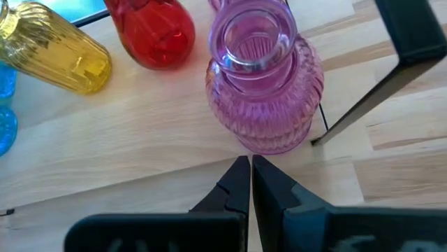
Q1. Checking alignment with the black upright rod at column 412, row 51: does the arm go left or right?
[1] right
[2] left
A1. 1

